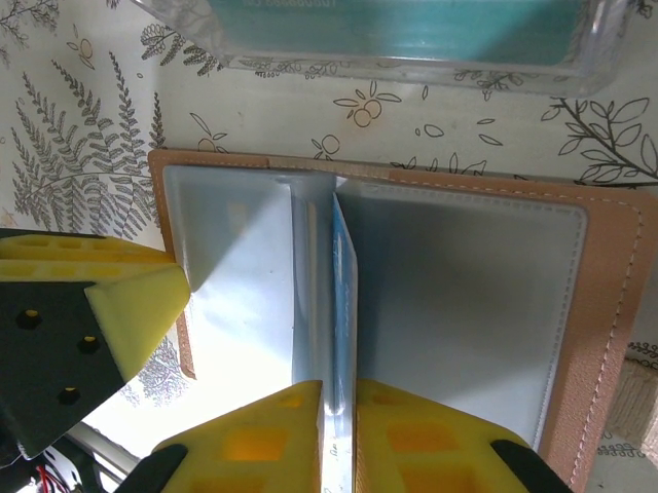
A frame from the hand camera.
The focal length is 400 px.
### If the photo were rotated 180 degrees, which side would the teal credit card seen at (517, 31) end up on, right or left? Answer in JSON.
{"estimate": "left"}

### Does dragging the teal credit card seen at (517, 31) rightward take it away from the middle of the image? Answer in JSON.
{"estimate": "yes"}

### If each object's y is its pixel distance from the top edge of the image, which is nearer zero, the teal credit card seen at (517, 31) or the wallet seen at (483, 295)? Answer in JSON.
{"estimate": "the teal credit card"}

